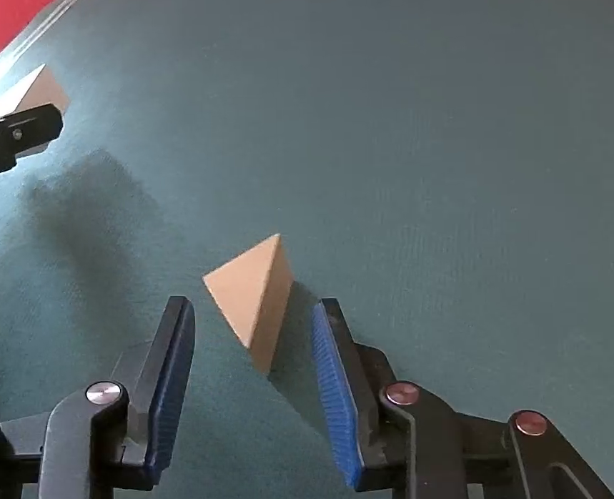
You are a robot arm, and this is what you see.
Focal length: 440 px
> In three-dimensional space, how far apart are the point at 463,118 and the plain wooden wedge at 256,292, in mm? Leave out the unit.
134
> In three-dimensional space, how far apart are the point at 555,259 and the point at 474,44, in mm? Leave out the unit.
146
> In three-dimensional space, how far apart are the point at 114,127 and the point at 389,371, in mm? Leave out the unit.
206
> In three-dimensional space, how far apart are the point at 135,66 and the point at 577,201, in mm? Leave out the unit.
273
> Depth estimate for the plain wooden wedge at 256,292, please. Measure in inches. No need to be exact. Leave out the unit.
5
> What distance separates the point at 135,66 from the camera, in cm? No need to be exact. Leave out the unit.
26
